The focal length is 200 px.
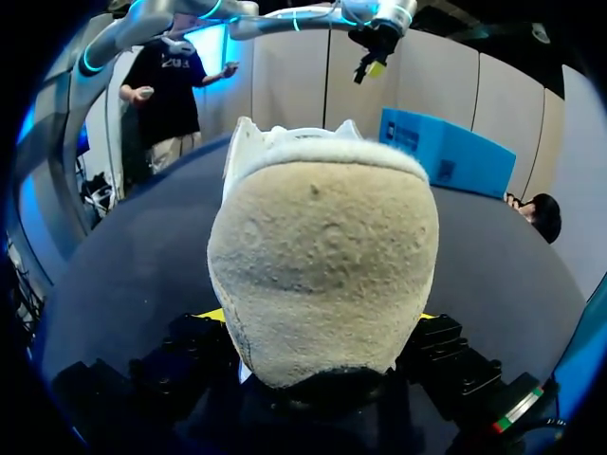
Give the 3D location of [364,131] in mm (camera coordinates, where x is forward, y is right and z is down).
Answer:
(1559, 424, -896)

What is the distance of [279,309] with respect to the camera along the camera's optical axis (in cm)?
5.1

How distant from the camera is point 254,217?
0.05 meters

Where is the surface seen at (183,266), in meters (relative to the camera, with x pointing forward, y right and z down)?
(0.158, -0.126, 0.032)

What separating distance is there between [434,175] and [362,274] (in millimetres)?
403

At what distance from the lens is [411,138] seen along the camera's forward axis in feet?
1.35

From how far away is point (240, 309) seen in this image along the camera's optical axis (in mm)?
54

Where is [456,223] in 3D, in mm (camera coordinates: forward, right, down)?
(250, 213, -15)

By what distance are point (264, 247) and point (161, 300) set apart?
0.15 meters

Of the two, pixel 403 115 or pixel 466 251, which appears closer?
pixel 466 251

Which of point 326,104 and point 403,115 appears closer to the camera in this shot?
point 403,115

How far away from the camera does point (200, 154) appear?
486 millimetres

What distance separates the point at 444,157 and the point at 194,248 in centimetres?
44.4

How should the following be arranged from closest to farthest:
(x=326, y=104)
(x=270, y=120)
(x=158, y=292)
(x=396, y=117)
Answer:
(x=158, y=292) < (x=396, y=117) < (x=326, y=104) < (x=270, y=120)

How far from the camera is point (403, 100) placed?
1424mm

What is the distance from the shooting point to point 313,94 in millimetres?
1324

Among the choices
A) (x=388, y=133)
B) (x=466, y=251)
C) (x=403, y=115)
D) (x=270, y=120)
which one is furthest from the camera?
(x=270, y=120)

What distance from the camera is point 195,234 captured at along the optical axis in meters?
0.20

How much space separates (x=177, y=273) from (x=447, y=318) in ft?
0.67

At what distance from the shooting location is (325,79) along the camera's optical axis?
3.972ft

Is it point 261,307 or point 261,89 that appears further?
point 261,89

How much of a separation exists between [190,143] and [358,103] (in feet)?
4.28

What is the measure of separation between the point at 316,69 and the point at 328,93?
23.9 cm
